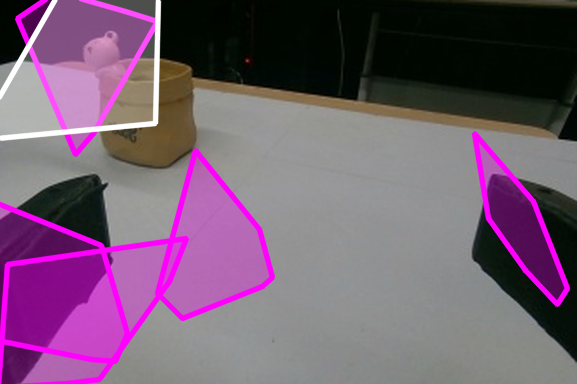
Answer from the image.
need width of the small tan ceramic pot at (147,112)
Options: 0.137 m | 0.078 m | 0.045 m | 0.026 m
0.078 m
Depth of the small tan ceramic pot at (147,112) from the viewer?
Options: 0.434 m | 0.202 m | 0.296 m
0.296 m
